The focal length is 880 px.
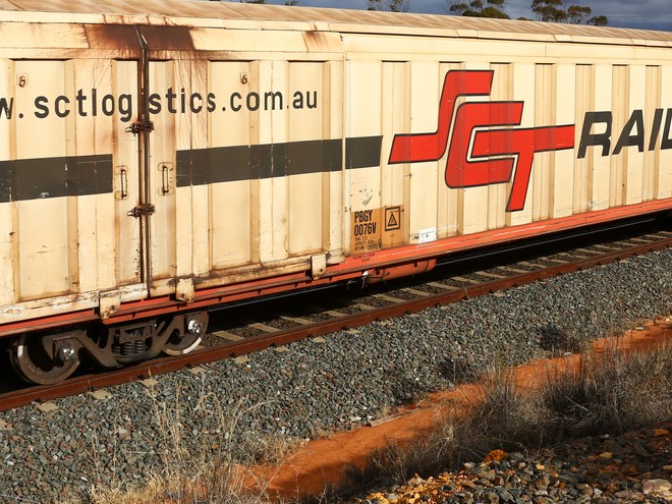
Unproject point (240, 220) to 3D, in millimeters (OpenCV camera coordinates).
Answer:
(-964, -325, 8902)

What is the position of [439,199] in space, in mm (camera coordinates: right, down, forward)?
(1286, -664, 10908)

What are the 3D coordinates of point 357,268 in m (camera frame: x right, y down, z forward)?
(0.25, 0.18, 10.10)

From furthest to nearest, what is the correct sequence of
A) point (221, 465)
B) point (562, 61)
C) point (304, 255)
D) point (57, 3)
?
1. point (562, 61)
2. point (304, 255)
3. point (57, 3)
4. point (221, 465)

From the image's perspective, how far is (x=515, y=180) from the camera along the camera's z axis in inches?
465

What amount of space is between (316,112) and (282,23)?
3.29 feet

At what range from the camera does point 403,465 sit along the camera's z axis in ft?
21.5

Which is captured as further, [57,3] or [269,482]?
[57,3]

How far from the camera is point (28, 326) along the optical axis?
25.1ft

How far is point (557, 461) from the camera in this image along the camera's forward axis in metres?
6.19

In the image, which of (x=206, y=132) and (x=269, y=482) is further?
(x=206, y=132)

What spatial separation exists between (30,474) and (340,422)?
2738 millimetres

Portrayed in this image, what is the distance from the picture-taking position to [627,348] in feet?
33.5

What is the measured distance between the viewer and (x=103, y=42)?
25.2 feet

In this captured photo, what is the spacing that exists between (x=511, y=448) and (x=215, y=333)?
14.0ft

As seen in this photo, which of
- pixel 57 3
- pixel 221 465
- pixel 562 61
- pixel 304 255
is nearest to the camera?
pixel 221 465

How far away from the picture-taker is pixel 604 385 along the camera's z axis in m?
7.29

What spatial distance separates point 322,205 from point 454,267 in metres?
4.13

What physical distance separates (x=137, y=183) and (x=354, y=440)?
3040mm

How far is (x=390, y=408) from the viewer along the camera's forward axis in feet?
27.9

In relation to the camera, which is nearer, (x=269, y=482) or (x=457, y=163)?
(x=269, y=482)

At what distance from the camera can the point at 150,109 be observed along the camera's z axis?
26.4ft

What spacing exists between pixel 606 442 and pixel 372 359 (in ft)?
10.5
